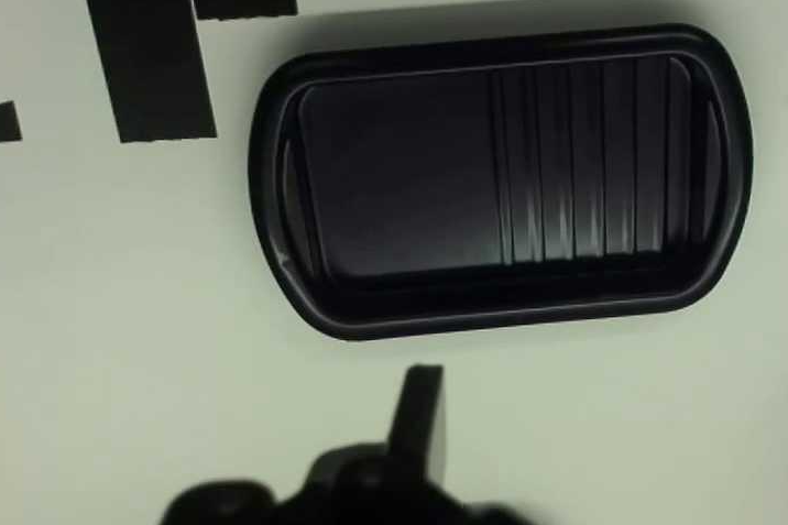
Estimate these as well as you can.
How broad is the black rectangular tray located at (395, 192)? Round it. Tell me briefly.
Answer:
The width of the black rectangular tray located at (395, 192) is 0.15 m.
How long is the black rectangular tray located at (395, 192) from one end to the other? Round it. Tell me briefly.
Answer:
In real life, the black rectangular tray located at (395, 192) is about 0.26 m long.
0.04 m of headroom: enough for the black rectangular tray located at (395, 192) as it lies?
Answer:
Yes.
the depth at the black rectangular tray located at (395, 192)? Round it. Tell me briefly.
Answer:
The distance between the lens and the black rectangular tray located at (395, 192) is 0.44 m.
